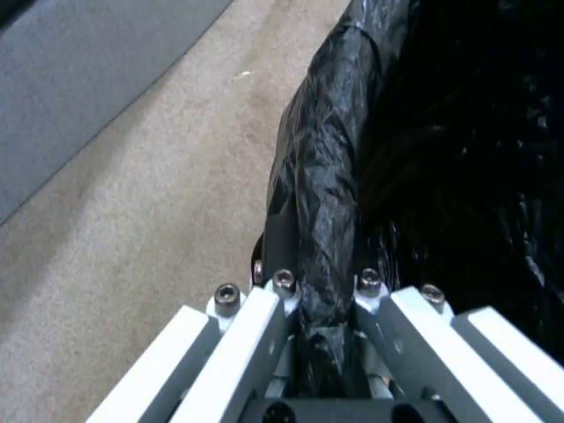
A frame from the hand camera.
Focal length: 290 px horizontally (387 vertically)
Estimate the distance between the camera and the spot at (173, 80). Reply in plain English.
The camera sees the spot at (173, 80) at a depth of 57 cm.
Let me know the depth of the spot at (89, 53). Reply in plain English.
The spot at (89, 53) is at a depth of 42 cm.
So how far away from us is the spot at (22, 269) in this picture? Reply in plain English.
From the viewpoint of this photo, the spot at (22, 269) is 40 cm away.
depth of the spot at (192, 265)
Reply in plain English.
Along the camera's viewing axis, the spot at (192, 265) is 42 cm out.
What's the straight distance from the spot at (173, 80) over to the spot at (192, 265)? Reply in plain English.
The distance from the spot at (173, 80) to the spot at (192, 265) is 31 cm.
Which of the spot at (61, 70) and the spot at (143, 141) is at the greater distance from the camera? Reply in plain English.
Between the spot at (61, 70) and the spot at (143, 141), the more distant from the lens is the spot at (143, 141).
